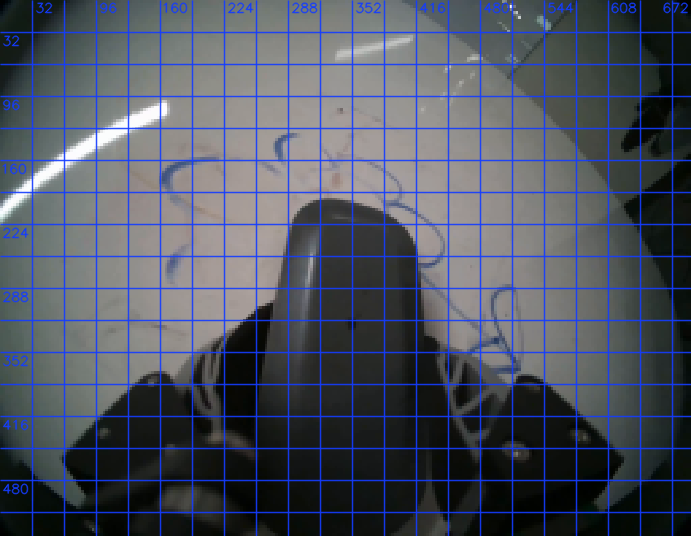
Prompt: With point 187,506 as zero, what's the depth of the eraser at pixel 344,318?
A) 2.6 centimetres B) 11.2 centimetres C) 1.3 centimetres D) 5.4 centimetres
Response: D

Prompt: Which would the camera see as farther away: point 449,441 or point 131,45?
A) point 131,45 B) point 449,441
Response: A

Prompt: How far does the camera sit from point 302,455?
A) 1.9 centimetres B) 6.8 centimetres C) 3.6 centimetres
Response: B

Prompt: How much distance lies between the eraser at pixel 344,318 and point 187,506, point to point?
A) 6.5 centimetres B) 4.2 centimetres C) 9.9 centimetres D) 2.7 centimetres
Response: A

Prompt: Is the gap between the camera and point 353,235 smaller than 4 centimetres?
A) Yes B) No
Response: B

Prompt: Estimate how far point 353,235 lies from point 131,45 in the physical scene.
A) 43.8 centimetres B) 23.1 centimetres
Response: B

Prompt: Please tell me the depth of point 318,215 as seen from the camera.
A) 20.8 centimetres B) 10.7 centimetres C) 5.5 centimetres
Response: B

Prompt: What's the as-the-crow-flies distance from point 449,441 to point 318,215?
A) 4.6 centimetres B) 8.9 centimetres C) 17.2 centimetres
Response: B

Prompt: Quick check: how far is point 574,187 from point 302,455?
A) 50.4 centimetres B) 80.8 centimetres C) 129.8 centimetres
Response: A

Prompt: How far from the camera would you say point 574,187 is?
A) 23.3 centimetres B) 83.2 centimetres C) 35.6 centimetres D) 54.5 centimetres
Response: C

